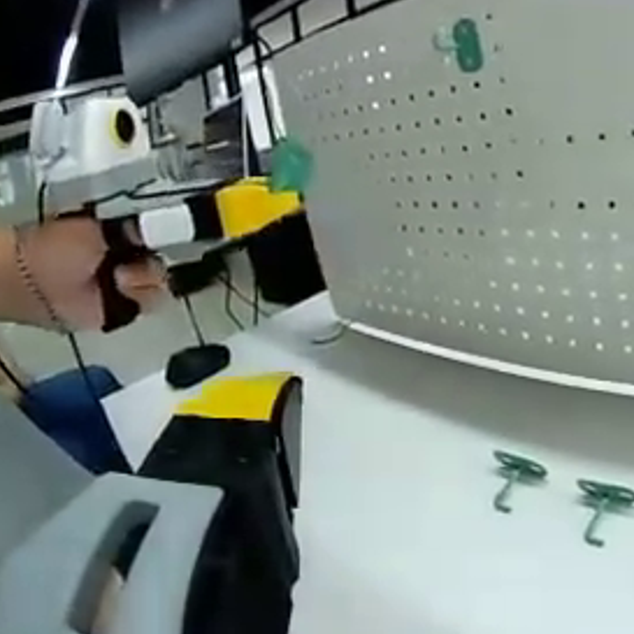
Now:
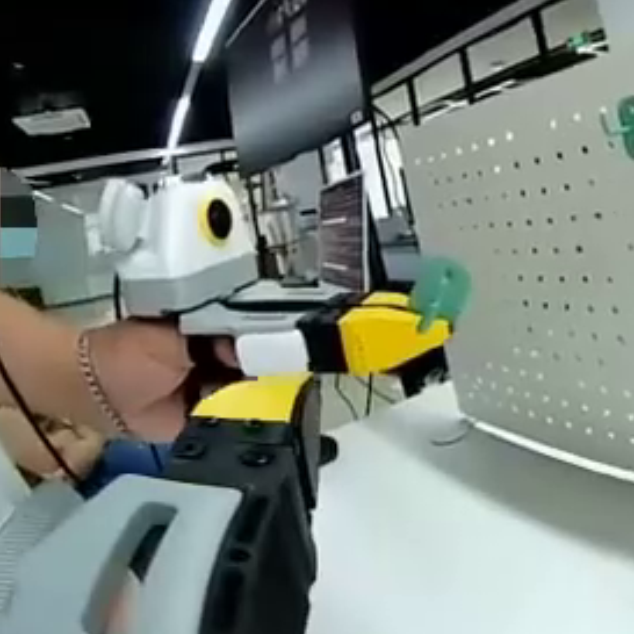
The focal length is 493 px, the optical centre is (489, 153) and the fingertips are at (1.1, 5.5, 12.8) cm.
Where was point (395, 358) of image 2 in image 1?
[260, 221]
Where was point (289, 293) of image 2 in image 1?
[180, 185]
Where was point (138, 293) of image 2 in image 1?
[60, 193]
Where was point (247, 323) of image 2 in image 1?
[148, 204]
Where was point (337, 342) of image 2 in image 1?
[215, 209]
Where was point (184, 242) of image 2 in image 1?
[98, 144]
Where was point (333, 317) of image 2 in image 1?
[212, 192]
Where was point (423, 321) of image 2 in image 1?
[275, 186]
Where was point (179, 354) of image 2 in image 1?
[96, 237]
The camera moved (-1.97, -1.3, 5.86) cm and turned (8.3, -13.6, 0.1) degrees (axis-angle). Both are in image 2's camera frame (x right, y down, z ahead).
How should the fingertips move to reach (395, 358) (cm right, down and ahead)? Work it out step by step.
In image 1: (260, 221)
Lens distortion: too large to triangulate
Depth: about 20.0 cm
Right of the camera: about -4.1 cm
Down from the camera: about 9.0 cm
From the fingertips = (right, down, depth) - fingertips = (-4.1, 9.0, 20.0) - (1.1, 5.5, 12.8) = (-5.2, 3.5, 7.2) cm
If I closed now, would that point be between the fingertips? no
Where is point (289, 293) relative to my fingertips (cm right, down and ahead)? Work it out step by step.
In image 1: (180, 185)
Lens distortion: too large to triangulate
Depth: about 24.9 cm
Right of the camera: about -11.1 cm
Down from the camera: about 7.8 cm
From the fingertips = (right, down, depth) - fingertips = (-11.1, 7.8, 24.9) - (1.1, 5.5, 12.8) = (-12.2, 2.3, 12.1) cm
If I closed now, would that point be between the fingertips? no
